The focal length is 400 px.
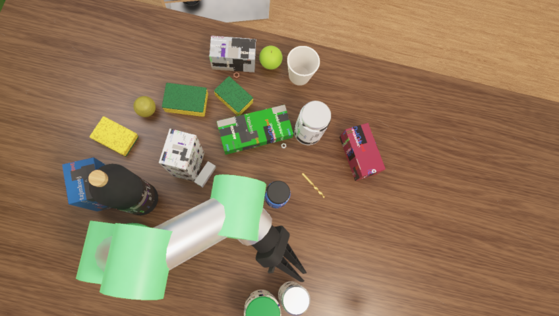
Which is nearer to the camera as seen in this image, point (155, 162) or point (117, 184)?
point (117, 184)

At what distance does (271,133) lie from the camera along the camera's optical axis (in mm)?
1067

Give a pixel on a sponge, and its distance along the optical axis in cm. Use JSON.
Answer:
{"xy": [114, 136], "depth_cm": 104.4}

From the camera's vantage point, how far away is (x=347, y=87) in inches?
45.48

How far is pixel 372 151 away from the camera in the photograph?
40.88 inches

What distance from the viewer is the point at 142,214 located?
3.359 feet

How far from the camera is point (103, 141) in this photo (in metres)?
1.039

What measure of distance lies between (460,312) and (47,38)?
1353mm

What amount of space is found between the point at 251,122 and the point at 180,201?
0.927 feet

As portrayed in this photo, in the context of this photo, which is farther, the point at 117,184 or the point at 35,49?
the point at 35,49

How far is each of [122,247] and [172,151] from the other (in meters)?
0.286

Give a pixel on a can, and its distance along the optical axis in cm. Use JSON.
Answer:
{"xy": [294, 298], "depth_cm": 89.6}

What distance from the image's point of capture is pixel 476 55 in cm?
225.4

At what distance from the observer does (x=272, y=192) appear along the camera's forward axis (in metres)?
0.974

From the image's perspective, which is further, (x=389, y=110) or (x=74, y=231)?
(x=389, y=110)

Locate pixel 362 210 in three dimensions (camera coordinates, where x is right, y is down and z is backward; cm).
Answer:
(22.7, 14.4, -107.7)

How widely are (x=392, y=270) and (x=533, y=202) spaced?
457mm

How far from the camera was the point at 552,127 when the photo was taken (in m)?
1.175

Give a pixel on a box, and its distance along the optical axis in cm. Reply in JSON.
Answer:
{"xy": [233, 53], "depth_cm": 106.6}

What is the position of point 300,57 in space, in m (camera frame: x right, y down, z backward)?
(0.060, -0.283, -1.116)
